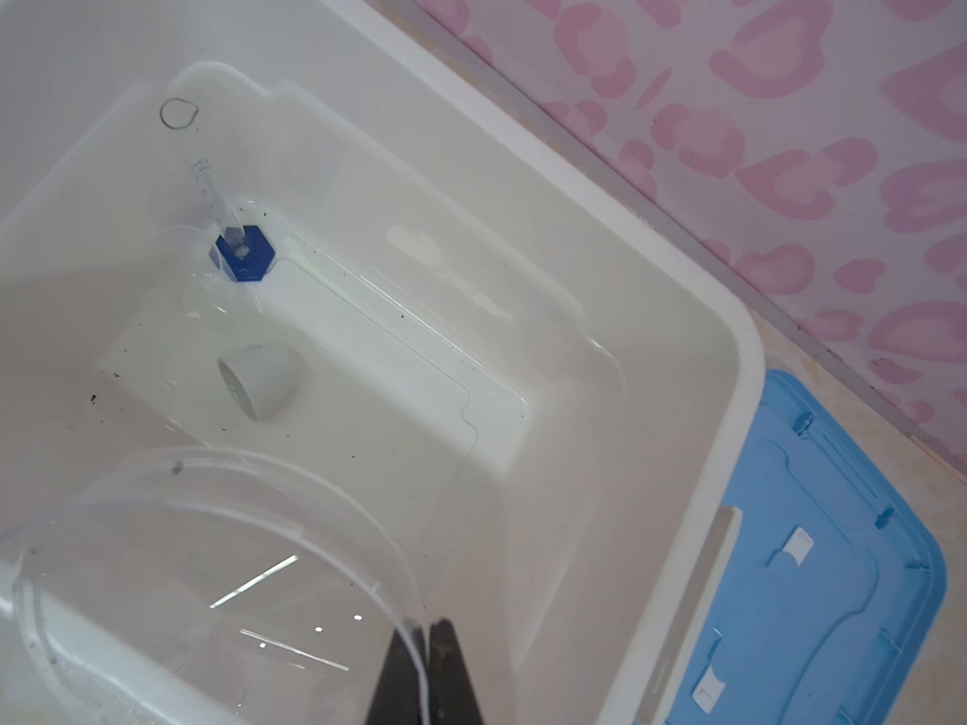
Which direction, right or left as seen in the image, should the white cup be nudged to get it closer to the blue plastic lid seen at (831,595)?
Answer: right
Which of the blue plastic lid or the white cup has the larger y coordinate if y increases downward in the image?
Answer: the blue plastic lid
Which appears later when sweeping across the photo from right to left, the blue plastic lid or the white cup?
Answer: the white cup
